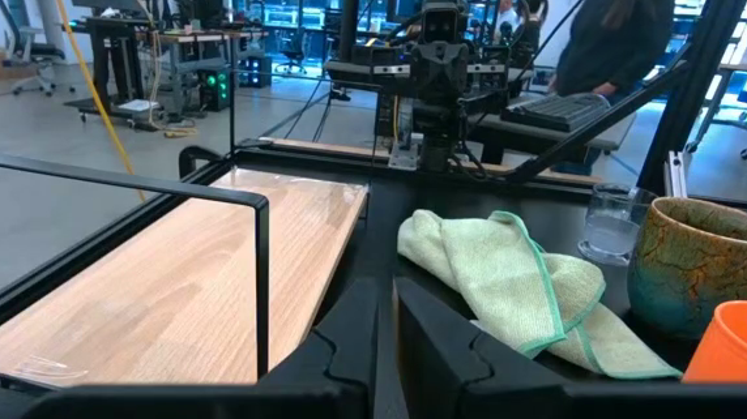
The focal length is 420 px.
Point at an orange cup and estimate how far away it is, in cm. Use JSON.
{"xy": [728, 354], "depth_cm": 26.2}
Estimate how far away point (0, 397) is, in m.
0.283
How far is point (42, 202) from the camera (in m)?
2.614
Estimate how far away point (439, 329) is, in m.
0.075
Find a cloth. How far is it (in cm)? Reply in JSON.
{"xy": [530, 289], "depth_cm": 36.6}
